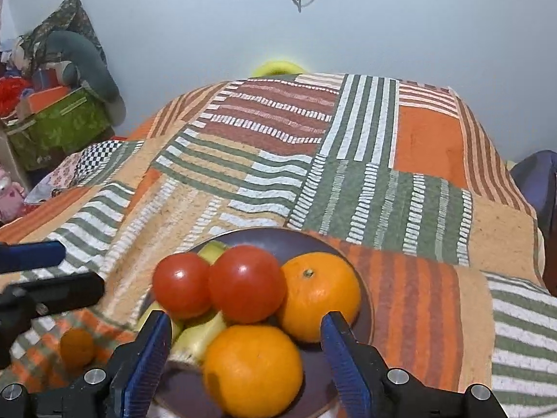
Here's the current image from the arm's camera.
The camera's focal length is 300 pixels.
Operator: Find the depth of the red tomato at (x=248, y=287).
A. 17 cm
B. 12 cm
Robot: A. 17 cm
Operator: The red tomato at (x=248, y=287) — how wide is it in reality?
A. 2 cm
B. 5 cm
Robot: B. 5 cm
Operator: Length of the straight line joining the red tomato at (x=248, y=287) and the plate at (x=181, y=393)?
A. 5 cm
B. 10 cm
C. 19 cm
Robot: B. 10 cm
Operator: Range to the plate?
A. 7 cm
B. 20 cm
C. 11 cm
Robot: B. 20 cm
